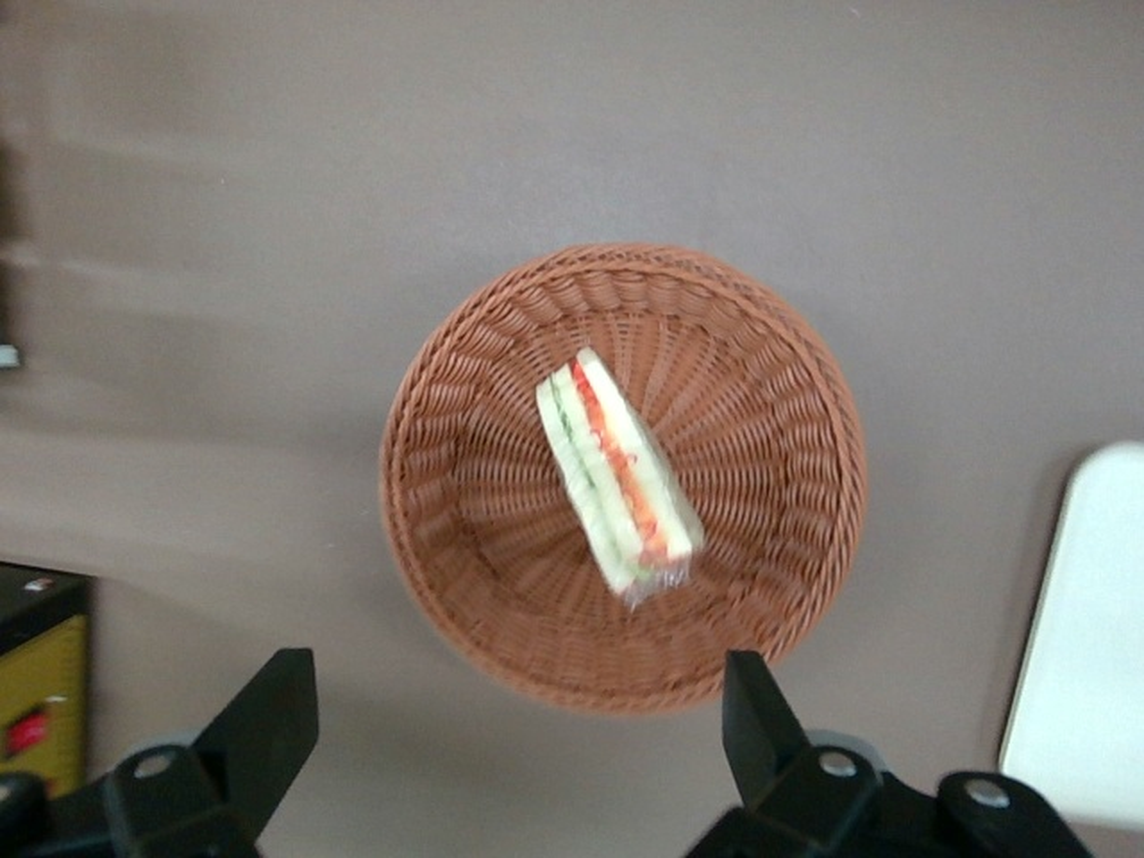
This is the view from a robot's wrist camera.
Query: Can I get the width of the basket, in centimeters?
Result: 29.1 centimetres
Query: how far is the basket @ (447, 537) from the sandwich @ (619, 474) in real life
Report lengths in centimeters.
Result: 14.5 centimetres
Query: What's the depth to the sandwich, in centimeters?
Result: 37.4 centimetres
